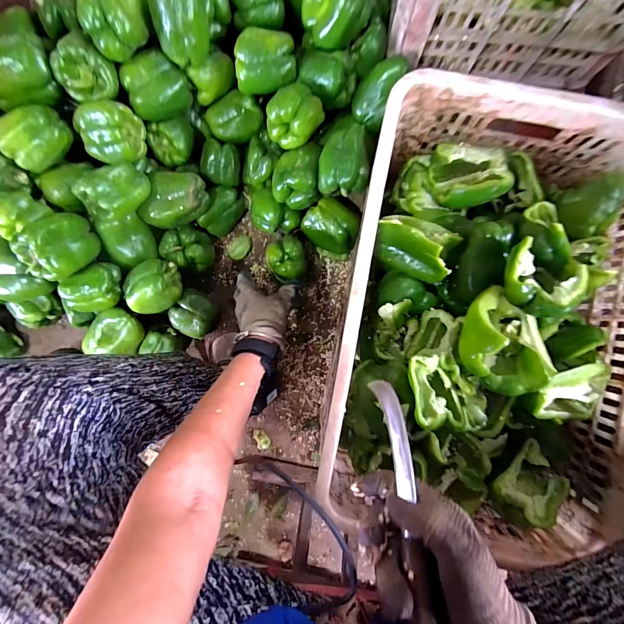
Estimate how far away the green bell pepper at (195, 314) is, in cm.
64.3
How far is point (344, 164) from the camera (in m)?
0.523
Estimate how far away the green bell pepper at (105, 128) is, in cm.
53.8
